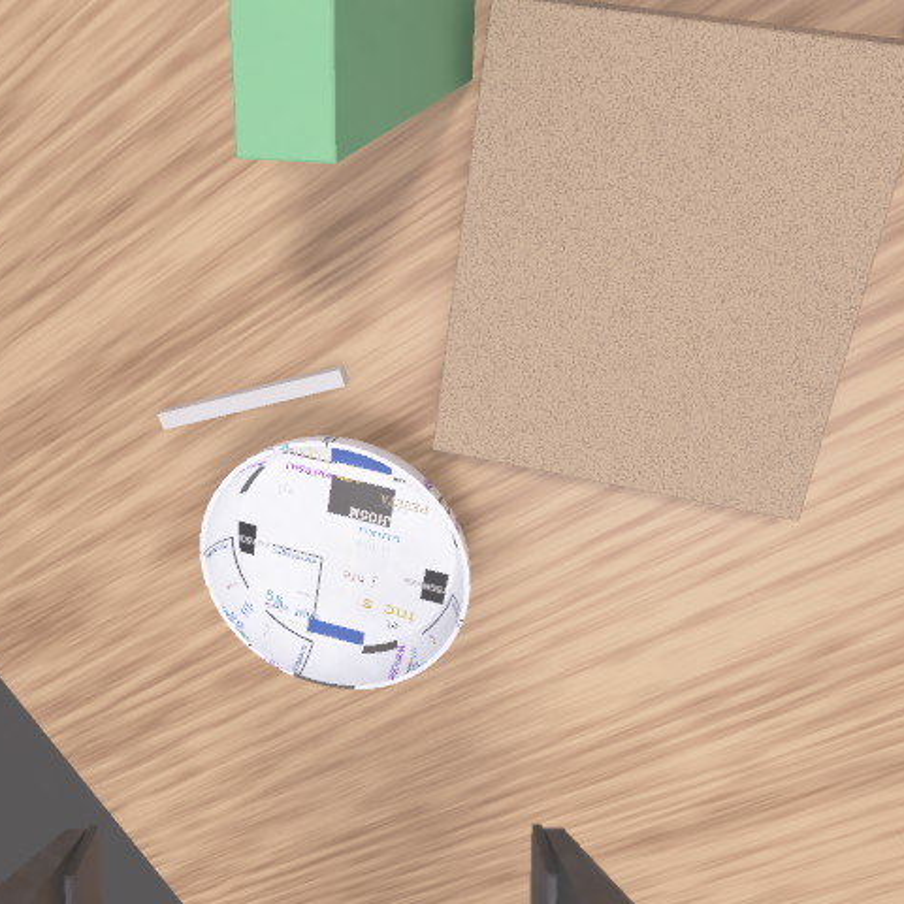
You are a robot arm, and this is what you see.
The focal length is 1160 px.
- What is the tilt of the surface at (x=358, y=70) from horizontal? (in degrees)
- 90°
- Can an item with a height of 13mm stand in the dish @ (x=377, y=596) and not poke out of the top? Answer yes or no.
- yes
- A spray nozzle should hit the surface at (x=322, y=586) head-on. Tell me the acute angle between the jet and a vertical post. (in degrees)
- 0°
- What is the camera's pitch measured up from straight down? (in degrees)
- 26°
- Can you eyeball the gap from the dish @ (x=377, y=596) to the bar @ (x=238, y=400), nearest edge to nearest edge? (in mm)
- 20mm
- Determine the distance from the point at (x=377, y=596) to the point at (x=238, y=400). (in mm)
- 123mm
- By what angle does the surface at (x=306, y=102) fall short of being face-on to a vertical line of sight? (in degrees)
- 0°
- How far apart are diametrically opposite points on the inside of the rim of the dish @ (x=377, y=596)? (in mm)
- 132mm
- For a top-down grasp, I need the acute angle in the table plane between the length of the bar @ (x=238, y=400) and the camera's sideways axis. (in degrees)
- 17°
